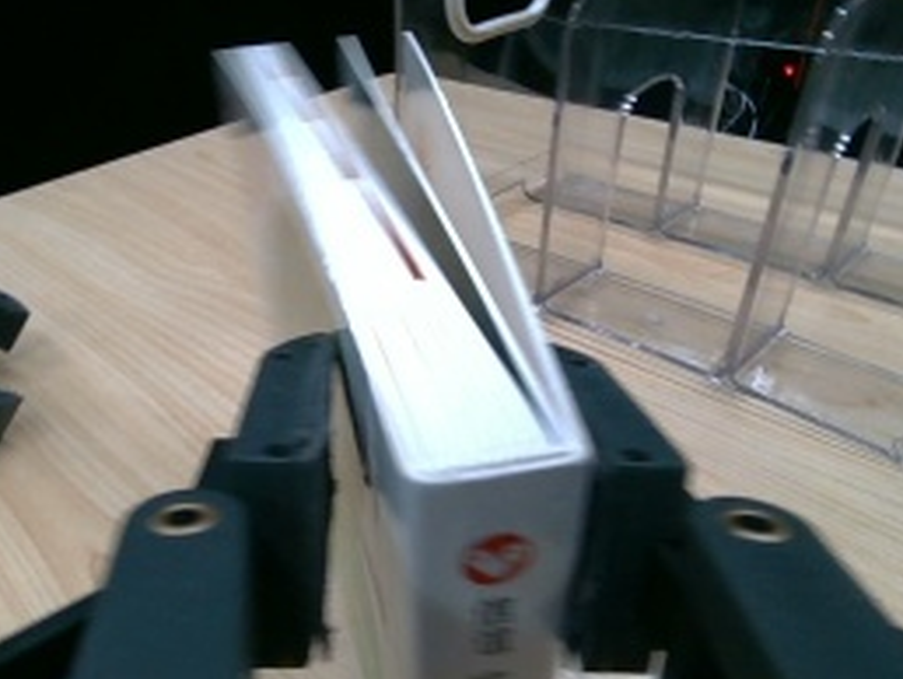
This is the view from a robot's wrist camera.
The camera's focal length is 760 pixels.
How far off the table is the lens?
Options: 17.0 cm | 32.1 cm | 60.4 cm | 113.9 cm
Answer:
17.0 cm
